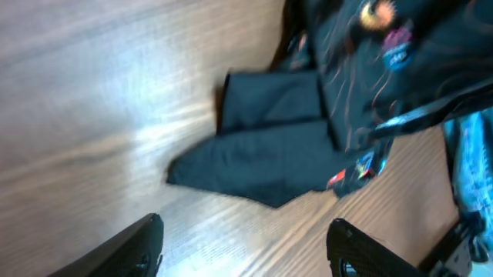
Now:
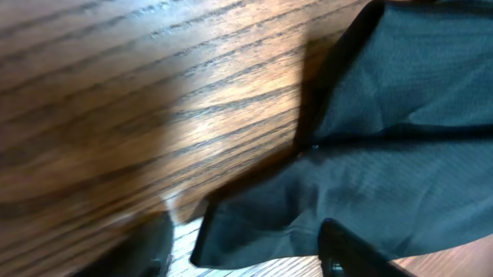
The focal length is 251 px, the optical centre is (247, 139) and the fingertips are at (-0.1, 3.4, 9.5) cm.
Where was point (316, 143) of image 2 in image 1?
[224, 129]
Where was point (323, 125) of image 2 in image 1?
[223, 123]
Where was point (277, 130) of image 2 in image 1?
[206, 126]
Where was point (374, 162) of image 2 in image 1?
[252, 136]
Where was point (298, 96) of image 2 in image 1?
[214, 110]
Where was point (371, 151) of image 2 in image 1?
[248, 133]
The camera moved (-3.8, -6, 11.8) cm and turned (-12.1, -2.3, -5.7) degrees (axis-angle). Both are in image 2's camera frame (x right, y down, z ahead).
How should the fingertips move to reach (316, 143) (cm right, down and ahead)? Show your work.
Match in image 1: (224, 129)
Lens distortion: small
With the camera's turn undone = (224, 129) rotated by (12.1, 2.3, 5.7) degrees = (237, 73)
Shift in x = 237 - 316 = -79 px
Pixels from centre = 237 - 247 = -10 px
Depth = (focal length * move right - pixels from centre * move ahead) / shift = (251 * (-3.8) - (-10) * 11.8) / (-79) = (-953.8 - (-118)) / (-79) = -835.8 / (-79) = 10.6 cm
Right of the camera = (x - centre x) * depth / focal length = (316 - 247) * 10.6 / 251 = 2.9 cm
Down from the camera = (y - centre y) * depth / focal length = (143 - 139) * 10.6 / 251 = 0.2 cm
Offset = (right, down, depth) - fingertips = (2.9, 0.2, 10.6) - (-0.1, 3.4, 9.5) = (3.0, -3.2, 1.1) cm
Would the fingertips close on that exact spot? no
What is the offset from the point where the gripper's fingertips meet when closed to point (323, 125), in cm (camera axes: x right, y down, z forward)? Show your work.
Match in image 1: (223, 123)
Lens distortion: small
With the camera's turn undone = (223, 123) rotated by (12.1, 2.3, 5.7) degrees = (237, 67)
Shift in x = 237 - 323 = -86 px
Pixels from centre = 237 - 247 = -10 px
Depth = (focal length * move right - pixels from centre * move ahead) / shift = (251 * (-3.8) - (-10) * 11.8) / (-86) = (-953.8 - (-118)) / (-86) = -835.8 / (-86) = 9.7 cm
Right of the camera = (x - centre x) * depth / focal length = (323 - 247) * 9.7 / 251 = 2.9 cm
Down from the camera = (y - centre y) * depth / focal length = (125 - 139) * 9.7 / 251 = -0.5 cm
Offset = (right, down, depth) - fingertips = (2.9, -0.5, 9.7) - (-0.1, 3.4, 9.5) = (3.0, -3.9, 0.2) cm
Would the fingertips close on that exact spot? no
